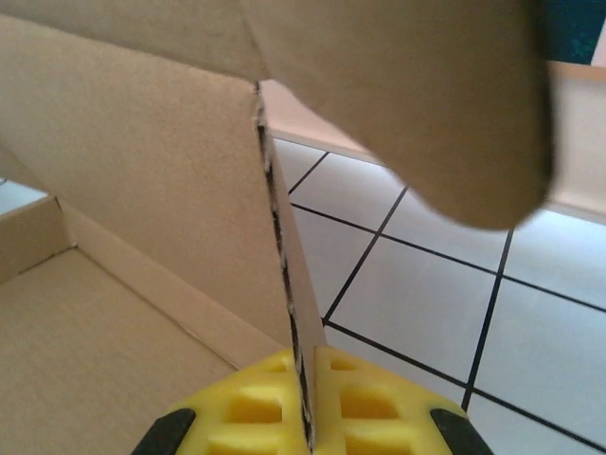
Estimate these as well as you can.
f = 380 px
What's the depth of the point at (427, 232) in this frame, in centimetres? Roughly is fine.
About 32 cm.
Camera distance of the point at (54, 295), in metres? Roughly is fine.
About 0.29 m.
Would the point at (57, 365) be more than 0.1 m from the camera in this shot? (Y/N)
Y.
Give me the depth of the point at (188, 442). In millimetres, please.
About 55 mm.
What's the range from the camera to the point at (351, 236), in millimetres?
About 325 mm.
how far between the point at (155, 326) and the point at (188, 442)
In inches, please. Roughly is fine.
About 9 in.
